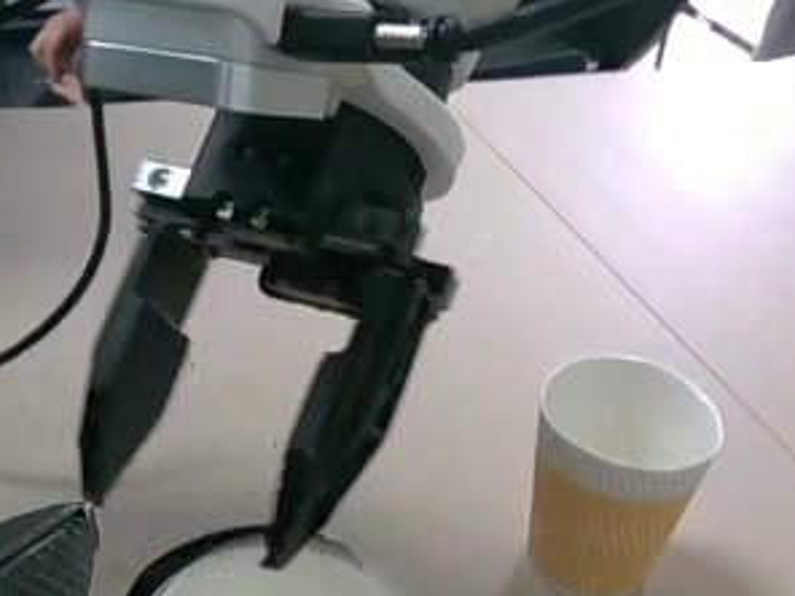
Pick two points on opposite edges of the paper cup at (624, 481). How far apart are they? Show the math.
True size ≈ 6.0 cm
Endpoints: (535, 474), (695, 487)
Size in pixels = √((695 - 535)² + (487 - 474)²) = 161 px
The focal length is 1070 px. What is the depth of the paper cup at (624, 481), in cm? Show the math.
Depth = focal length · true size / size in pixels = 1070 · 6.0 / 161 = 39.9 cm
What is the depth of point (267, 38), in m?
0.218
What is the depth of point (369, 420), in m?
0.275
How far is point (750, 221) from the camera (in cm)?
72.4
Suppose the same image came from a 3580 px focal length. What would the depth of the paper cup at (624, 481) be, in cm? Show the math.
Depth = focal length · true size / size in pixels = 3580 · 6.0 / 161 = 133.4 cm
